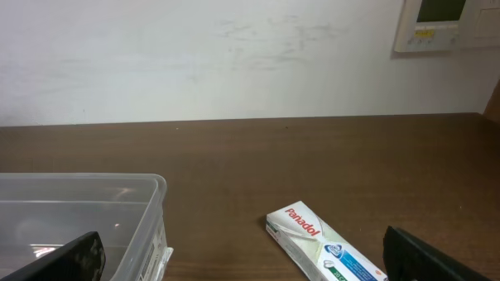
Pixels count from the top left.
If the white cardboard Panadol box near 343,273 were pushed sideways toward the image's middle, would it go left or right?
left

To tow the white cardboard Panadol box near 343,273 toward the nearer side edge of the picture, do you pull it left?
no

